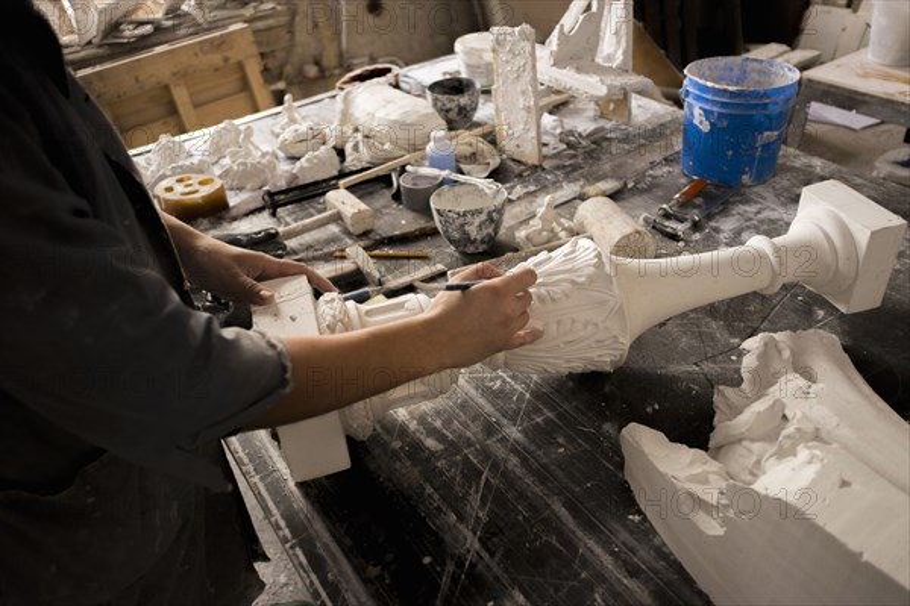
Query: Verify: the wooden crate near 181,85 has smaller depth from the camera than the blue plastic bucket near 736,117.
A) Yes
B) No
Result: B) No
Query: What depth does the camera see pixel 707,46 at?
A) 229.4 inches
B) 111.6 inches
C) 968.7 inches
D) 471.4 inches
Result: B) 111.6 inches
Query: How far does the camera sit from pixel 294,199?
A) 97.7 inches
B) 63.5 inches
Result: B) 63.5 inches
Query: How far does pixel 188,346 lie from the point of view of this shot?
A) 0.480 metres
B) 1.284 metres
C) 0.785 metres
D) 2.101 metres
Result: C) 0.785 metres
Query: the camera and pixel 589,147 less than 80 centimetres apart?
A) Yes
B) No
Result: B) No
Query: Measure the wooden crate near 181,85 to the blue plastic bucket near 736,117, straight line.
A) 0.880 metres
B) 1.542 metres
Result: B) 1.542 metres
